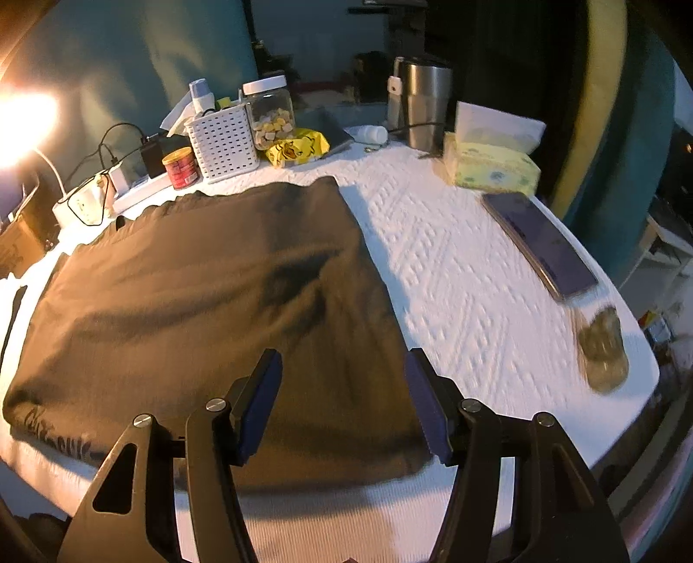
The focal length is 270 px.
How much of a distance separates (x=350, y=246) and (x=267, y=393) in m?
0.163

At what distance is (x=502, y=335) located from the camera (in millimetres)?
171

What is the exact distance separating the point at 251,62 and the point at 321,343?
1.416ft

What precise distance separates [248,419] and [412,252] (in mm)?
199

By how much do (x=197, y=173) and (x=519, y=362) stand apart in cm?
51.3

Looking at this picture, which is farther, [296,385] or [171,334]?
[171,334]

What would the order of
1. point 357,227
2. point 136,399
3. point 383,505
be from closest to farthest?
point 383,505, point 136,399, point 357,227

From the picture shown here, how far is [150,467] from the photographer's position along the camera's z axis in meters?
0.043

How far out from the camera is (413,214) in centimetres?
26.9

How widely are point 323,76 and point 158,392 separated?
2.134 ft

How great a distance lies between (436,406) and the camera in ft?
0.244

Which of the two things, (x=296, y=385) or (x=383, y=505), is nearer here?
(x=383, y=505)

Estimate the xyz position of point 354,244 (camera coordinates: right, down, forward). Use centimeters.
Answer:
(1.0, -3.4, 23.3)

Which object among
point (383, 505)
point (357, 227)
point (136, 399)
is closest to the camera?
point (383, 505)

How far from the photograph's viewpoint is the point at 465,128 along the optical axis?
260 mm

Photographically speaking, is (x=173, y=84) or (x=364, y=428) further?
(x=173, y=84)

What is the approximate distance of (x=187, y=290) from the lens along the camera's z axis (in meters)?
0.208

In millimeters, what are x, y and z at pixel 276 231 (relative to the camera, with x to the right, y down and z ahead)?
(-61, -50, 244)

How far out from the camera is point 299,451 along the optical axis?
129 millimetres

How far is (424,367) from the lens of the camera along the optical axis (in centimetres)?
9.5

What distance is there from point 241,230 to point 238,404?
0.698 feet

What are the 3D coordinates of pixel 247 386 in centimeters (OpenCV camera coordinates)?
(-3.3, 3.5, 8.4)

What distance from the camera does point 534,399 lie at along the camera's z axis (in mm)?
136
